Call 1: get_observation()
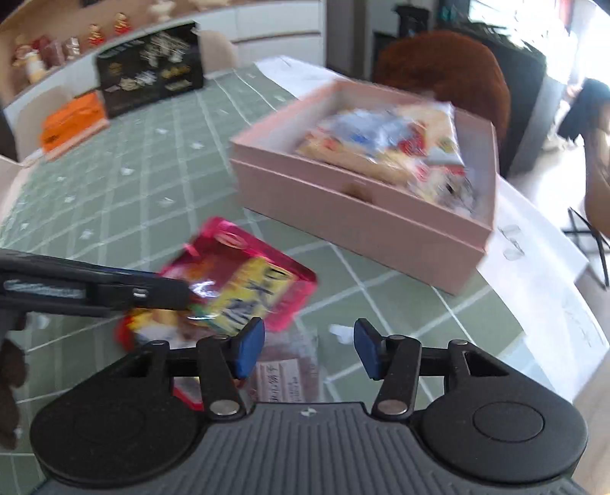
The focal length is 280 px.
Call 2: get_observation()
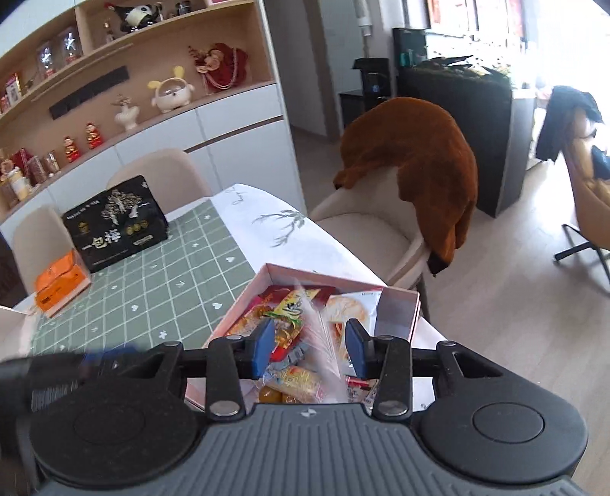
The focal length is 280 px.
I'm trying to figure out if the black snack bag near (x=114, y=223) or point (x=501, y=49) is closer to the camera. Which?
That would be the black snack bag near (x=114, y=223).
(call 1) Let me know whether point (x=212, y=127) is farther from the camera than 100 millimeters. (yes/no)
Yes
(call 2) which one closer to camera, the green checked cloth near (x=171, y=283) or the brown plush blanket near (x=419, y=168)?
The green checked cloth, by the look of it.
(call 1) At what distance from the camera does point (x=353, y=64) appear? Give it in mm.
I'd estimate 2668 millimeters.
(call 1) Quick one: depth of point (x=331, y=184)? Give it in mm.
Maybe 183 millimeters.
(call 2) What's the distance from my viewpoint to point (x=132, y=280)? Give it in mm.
492 millimeters from the camera.
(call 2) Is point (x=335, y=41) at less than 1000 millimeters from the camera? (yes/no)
No
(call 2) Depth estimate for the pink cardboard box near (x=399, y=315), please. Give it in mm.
About 302 millimeters.
